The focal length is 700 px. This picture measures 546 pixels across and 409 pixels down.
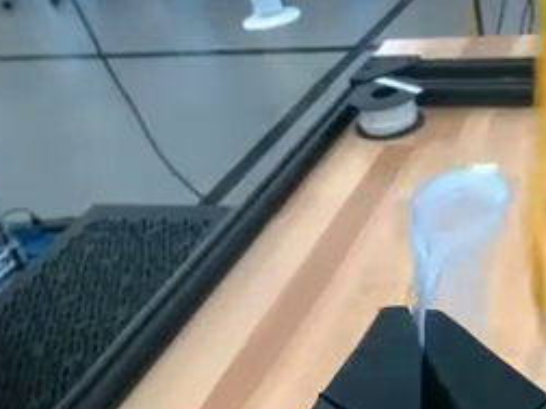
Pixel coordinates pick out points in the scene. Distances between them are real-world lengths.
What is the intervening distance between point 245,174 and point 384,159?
1716mm

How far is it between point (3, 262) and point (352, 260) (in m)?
0.950

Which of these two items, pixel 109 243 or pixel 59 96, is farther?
pixel 59 96

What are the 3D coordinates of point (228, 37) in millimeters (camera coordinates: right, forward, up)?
(-210, 3582, 832)

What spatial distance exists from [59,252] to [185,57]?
270.2cm

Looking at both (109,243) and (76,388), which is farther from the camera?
(109,243)

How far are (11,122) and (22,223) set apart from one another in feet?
3.808

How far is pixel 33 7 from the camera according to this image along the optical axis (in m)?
5.149

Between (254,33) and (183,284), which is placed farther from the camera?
(254,33)

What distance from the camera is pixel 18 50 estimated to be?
13.922 ft

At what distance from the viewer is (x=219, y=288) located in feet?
1.702

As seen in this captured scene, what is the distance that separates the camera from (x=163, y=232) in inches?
35.54

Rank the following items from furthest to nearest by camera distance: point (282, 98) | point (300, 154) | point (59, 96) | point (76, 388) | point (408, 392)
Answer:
point (59, 96) → point (282, 98) → point (300, 154) → point (76, 388) → point (408, 392)

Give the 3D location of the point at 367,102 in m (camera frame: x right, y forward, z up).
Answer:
(0.091, 0.662, 0.096)

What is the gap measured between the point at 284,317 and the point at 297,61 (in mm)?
2718

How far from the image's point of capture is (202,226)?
0.889 metres

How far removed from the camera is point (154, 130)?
278.9 centimetres

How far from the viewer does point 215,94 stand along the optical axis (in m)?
2.987

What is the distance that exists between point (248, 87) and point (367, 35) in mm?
634

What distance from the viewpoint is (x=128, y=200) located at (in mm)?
2360

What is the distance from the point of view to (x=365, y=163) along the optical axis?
24.42 inches

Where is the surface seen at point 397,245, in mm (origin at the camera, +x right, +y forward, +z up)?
(92, 508, -30)

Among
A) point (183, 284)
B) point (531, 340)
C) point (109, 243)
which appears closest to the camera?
point (531, 340)
